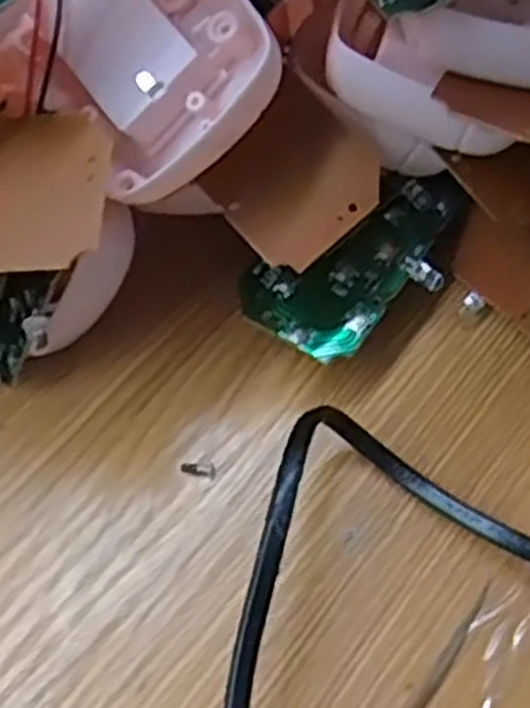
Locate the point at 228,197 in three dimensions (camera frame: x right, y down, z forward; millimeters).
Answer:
(-9, -38, 221)

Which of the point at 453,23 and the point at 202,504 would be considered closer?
the point at 453,23

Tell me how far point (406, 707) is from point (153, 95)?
150mm

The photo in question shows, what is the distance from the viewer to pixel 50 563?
0.754 ft

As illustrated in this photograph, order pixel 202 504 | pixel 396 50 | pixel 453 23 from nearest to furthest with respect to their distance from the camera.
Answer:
pixel 453 23, pixel 396 50, pixel 202 504

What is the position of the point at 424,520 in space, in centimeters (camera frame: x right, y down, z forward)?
(4.0, 4.1, 23.0)

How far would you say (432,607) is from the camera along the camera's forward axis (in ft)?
0.73

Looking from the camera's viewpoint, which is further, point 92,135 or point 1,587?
point 1,587

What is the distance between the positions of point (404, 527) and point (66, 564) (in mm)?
83

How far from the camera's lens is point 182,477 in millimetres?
239

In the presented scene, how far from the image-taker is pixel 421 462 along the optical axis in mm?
239

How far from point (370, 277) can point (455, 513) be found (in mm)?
65

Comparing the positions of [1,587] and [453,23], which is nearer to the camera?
[453,23]

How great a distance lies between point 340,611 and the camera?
0.22 metres

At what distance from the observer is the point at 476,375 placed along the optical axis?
0.816 feet

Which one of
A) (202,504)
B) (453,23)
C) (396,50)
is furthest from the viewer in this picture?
(202,504)

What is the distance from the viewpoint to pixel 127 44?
0.21 meters

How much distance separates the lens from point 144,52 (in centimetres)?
20.7

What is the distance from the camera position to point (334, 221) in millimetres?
220

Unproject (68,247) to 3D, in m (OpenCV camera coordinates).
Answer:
(-0.040, -0.022, 0.188)

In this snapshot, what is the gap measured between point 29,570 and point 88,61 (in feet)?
0.40

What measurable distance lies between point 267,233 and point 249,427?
5.4 centimetres

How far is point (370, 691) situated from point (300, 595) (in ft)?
0.09
